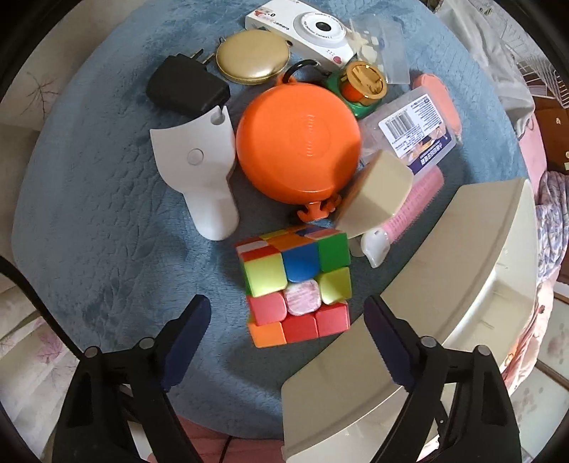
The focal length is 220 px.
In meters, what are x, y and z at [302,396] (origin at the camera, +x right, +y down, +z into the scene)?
(0.015, 0.135, 0.151)

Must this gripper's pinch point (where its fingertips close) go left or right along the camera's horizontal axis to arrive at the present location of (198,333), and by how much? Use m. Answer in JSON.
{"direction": "left", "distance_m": 0.042}

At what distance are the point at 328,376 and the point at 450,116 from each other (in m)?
0.280

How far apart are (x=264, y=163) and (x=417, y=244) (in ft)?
0.545

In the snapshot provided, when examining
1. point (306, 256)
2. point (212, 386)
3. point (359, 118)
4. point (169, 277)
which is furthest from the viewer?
point (212, 386)

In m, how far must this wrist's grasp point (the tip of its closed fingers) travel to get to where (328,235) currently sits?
0.046

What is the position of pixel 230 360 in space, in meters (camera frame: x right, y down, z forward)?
(-0.052, 0.117, 0.182)

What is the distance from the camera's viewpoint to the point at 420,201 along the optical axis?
15.7cm

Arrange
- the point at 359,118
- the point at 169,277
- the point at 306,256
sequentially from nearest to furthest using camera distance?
1. the point at 306,256
2. the point at 359,118
3. the point at 169,277

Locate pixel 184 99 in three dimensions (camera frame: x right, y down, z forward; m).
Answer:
(-0.070, -0.096, 0.119)

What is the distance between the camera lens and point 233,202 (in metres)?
0.142

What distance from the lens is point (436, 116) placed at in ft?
0.444

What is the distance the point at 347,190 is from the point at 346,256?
46 mm

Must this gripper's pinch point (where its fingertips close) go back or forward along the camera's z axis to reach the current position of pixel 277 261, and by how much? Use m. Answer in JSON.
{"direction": "back", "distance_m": 0.022}

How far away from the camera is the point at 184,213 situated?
15.3cm

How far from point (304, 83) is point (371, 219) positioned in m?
0.097

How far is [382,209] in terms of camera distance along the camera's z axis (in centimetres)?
11.2

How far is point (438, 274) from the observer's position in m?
0.137

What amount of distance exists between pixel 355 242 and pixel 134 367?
15.5 cm

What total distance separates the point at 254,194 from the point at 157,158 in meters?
0.076

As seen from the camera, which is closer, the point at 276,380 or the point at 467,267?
the point at 467,267

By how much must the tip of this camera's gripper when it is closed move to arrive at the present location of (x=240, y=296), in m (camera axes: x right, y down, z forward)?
(-0.036, 0.013, 0.041)

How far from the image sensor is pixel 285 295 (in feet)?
0.371

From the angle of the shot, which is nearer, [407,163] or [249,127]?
[249,127]

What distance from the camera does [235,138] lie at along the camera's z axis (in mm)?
131

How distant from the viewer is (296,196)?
0.131 m

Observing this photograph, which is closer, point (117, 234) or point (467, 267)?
point (467, 267)
